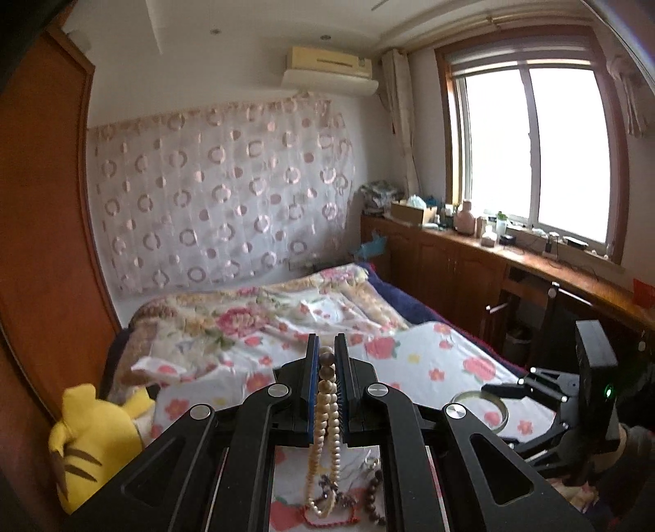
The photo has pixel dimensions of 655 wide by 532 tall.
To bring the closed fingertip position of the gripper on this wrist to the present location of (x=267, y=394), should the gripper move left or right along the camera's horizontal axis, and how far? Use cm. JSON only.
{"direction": "left", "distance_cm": 1.9}

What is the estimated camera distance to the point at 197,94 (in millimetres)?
1407

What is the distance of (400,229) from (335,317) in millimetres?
1102

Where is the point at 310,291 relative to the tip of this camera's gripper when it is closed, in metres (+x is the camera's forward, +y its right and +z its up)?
(1.265, -0.091, -0.038)

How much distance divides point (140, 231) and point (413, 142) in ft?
8.13

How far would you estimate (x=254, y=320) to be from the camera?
3.740ft

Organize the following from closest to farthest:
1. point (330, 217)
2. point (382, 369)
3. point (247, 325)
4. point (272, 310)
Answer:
point (382, 369) → point (247, 325) → point (272, 310) → point (330, 217)

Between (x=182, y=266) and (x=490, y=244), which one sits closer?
(x=490, y=244)

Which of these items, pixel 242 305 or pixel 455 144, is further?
pixel 455 144

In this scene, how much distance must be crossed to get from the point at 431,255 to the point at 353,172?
1092mm

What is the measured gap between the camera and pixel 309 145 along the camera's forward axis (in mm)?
1944

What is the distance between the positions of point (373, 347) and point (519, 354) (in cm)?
131.0

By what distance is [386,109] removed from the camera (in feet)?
6.87

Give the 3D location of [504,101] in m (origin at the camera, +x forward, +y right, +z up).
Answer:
(1.180, 1.344, 1.342)

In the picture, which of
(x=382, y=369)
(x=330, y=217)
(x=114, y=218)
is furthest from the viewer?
(x=330, y=217)

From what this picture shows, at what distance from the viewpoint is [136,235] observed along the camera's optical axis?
62.20 inches

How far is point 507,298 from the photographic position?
1199mm

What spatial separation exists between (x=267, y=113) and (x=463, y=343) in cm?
208.1

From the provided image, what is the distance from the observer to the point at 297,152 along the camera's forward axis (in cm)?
192.2

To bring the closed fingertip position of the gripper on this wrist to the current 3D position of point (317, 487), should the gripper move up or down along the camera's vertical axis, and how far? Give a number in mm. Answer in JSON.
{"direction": "down", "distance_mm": 239}

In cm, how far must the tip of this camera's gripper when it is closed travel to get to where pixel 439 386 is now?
38.6

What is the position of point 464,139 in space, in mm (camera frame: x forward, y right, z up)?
(1642, 1139, 1157)

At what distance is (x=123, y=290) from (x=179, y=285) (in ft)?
1.82

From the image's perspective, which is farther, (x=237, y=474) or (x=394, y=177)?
(x=394, y=177)

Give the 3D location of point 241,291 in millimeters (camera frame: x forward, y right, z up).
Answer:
(1421, -503, -74)

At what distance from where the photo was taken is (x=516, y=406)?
0.32 m

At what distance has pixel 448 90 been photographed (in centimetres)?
147.4
